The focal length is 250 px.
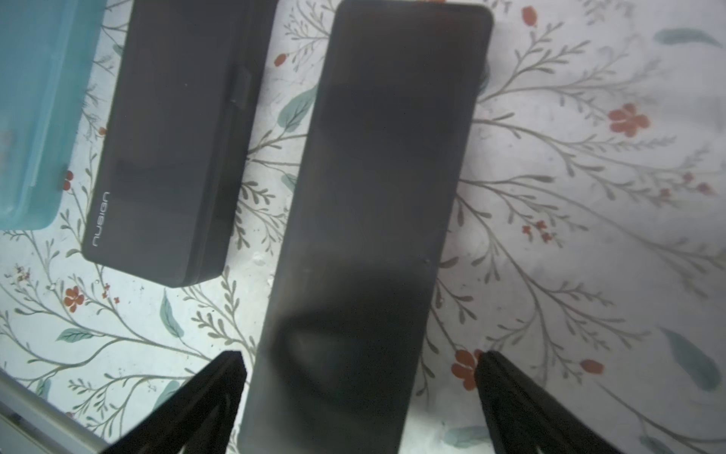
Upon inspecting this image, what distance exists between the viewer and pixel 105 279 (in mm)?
165

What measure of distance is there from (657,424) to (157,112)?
0.266 meters

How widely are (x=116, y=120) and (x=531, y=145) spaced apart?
0.706 ft

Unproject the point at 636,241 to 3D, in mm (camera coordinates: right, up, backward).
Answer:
(119, -7, -109)

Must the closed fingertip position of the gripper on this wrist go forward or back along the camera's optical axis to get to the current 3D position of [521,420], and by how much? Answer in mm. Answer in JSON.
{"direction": "back", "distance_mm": 18}

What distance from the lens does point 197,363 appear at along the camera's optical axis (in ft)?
0.485

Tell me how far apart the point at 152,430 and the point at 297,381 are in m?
0.056

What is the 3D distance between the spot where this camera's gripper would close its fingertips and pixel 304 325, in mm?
30

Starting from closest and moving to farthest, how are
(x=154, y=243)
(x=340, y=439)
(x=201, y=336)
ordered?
(x=340, y=439) → (x=154, y=243) → (x=201, y=336)

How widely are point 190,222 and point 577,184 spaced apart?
7.21 inches

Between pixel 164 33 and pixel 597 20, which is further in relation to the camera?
pixel 164 33

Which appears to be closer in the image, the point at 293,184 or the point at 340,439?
the point at 340,439

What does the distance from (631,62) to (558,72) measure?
29mm

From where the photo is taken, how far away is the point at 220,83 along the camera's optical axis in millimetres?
128

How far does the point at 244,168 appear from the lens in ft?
0.492

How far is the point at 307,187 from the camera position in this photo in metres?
0.115

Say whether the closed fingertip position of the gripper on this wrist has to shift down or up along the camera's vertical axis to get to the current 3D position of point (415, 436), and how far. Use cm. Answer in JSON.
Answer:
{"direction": "down", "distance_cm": 4.4}

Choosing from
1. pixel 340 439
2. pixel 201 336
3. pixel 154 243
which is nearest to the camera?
pixel 340 439

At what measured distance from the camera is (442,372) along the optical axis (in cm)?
12.1

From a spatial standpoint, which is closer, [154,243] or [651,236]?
[651,236]

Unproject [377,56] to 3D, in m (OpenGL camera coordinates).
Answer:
(0.008, 0.070, -0.115)

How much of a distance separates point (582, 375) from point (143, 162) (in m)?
0.230

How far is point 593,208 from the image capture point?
4.44 inches

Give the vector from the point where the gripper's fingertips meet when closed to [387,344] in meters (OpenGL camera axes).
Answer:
(0.011, 0.005, -0.007)

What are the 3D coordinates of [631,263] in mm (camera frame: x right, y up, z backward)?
(117, -16, -109)

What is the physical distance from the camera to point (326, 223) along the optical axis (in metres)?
0.112

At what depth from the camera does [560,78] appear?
11.9 centimetres
